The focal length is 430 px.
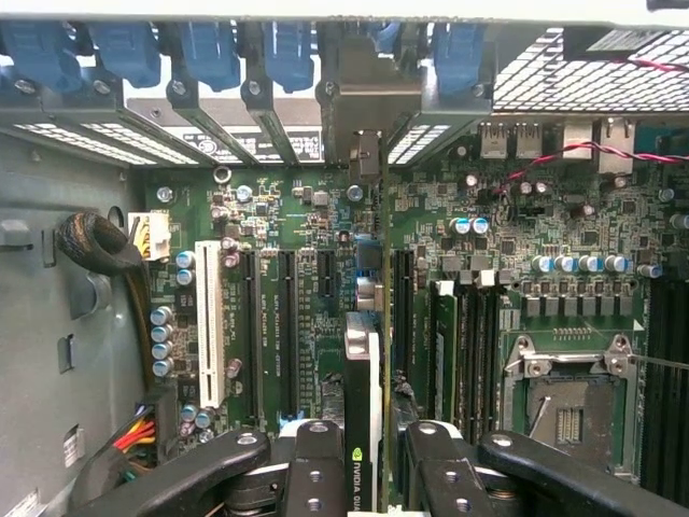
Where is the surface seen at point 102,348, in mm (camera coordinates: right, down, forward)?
(-111, 39, 194)

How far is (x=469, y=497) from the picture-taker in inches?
2.96

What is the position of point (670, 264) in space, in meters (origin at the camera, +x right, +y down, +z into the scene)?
(0.180, 0.001, 0.231)

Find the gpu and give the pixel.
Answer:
(363, 357)

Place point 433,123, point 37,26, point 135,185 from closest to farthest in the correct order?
point 37,26, point 433,123, point 135,185

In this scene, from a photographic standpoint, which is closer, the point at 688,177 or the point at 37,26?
the point at 37,26

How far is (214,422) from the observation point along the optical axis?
232 mm

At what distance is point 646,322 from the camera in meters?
0.235

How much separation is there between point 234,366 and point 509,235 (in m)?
0.163

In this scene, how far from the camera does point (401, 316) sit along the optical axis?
22.8cm

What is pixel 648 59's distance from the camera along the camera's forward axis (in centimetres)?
12.9

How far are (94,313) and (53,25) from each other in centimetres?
12.6

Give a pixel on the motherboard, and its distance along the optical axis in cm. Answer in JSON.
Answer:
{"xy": [538, 215], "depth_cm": 22.8}

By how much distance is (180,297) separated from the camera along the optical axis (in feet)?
0.732

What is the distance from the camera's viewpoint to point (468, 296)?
22.3 centimetres

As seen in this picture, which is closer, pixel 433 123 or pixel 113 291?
pixel 433 123

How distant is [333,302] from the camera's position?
0.229m

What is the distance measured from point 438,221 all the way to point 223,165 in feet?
0.384
